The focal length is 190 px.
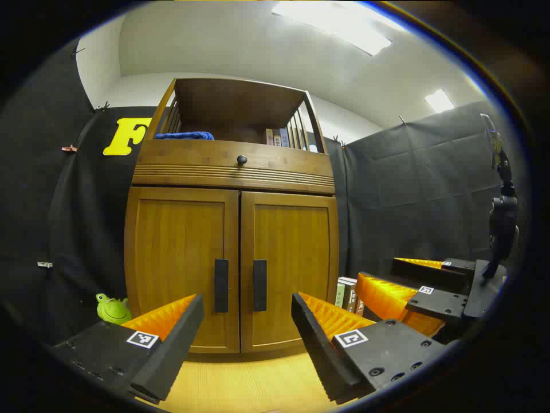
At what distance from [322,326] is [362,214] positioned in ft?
4.442

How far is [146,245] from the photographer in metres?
0.343

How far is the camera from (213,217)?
1.362ft

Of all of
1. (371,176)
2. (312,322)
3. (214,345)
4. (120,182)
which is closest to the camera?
(312,322)

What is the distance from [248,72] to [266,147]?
201.1 centimetres

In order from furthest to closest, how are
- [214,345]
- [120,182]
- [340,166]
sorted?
[340,166]
[120,182]
[214,345]

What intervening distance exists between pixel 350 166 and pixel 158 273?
1565 mm

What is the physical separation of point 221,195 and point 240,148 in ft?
0.553

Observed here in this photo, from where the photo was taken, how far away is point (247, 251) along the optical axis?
426 mm

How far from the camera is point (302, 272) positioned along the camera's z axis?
46.4cm

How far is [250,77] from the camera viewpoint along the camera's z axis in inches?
68.18

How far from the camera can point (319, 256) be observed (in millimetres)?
490

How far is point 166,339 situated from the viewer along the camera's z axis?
58 mm

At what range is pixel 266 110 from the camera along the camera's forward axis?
84.4 cm

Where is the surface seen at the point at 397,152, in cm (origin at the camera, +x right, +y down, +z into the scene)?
(89.9, -42.9, 105.7)

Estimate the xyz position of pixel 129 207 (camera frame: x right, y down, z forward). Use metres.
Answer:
(-0.349, 0.002, 0.343)

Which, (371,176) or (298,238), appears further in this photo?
(371,176)

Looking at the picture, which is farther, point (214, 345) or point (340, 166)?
point (340, 166)

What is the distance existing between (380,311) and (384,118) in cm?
328.0

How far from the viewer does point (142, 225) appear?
0.350 meters

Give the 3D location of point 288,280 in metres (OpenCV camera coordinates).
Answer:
(0.041, 0.218, 0.447)

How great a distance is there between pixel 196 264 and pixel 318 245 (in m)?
0.328

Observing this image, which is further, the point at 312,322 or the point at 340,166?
the point at 340,166
